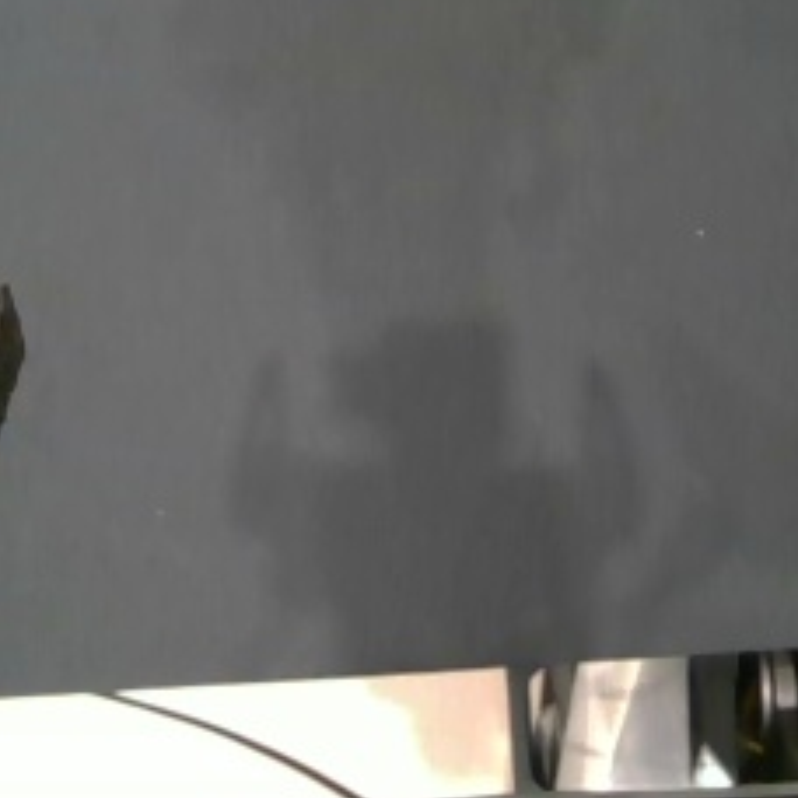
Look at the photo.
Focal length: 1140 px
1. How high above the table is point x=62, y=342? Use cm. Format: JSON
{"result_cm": 0.0}
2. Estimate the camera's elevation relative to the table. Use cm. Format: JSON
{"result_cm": 37.8}
